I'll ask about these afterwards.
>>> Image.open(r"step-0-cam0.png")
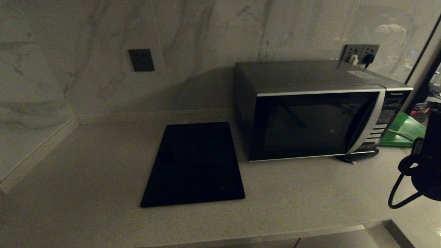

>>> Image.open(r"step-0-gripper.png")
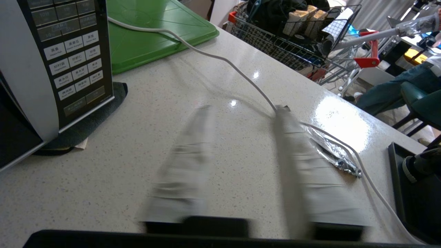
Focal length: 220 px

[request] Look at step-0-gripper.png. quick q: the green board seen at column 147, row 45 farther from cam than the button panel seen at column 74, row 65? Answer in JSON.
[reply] {"result": true}
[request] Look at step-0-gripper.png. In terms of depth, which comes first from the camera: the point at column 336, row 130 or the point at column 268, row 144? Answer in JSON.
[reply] {"result": "point at column 268, row 144"}
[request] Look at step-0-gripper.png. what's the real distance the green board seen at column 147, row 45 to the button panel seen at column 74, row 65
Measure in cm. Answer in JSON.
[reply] {"result_cm": 29.1}
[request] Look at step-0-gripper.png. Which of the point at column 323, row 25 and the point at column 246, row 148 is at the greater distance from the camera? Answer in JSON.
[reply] {"result": "point at column 323, row 25"}
